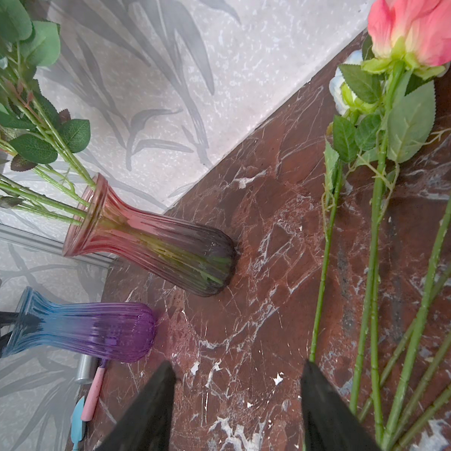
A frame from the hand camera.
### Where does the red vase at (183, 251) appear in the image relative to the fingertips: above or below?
The red vase at (183, 251) appears above the fingertips in the image.

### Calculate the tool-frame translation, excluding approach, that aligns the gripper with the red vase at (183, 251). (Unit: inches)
It's 2.9 inches left and 3.9 inches down in the gripper's frame.

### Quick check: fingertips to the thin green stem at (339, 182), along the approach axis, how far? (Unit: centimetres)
Around 21.7 centimetres forward.

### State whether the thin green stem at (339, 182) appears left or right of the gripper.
Right, no doubt.

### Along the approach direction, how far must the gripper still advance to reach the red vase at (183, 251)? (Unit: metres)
Approx. 0.239 metres.

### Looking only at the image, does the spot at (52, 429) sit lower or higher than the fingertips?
In the image, the spot at (52, 429) appears lower than the fingertips.

